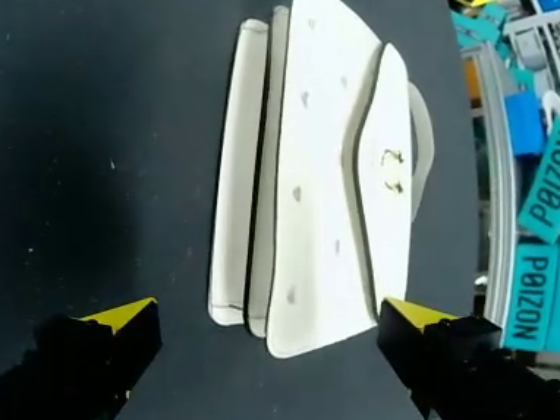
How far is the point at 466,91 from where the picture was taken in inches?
17.98

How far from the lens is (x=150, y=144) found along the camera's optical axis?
0.503 ft

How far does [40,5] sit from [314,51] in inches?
6.37

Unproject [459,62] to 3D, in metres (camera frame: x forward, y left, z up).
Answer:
(0.453, -0.334, 0.264)

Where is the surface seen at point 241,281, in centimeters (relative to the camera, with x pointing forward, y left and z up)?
(18.3, 2.3, -4.3)

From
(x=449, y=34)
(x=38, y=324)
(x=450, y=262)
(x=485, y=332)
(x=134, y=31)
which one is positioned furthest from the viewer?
(x=449, y=34)

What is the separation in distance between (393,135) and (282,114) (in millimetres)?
88

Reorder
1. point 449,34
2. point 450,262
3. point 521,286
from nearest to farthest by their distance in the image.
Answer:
point 450,262 < point 449,34 < point 521,286

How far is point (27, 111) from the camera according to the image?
4.39 inches

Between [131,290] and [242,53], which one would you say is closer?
[131,290]

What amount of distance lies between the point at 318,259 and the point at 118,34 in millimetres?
165

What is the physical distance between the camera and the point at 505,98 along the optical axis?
737mm

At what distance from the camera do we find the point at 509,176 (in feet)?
2.428

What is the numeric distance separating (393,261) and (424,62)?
31.1cm

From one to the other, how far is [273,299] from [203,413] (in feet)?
0.363

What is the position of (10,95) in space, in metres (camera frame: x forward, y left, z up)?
(0.105, 0.136, 0.055)

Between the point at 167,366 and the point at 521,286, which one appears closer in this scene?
the point at 167,366

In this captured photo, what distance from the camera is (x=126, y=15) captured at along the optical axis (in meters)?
0.139

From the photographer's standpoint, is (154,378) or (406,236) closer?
(154,378)

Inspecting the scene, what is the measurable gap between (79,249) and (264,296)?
0.094 m

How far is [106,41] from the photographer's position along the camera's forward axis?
0.440 ft

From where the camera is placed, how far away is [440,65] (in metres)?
0.388

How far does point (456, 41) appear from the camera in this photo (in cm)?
46.1
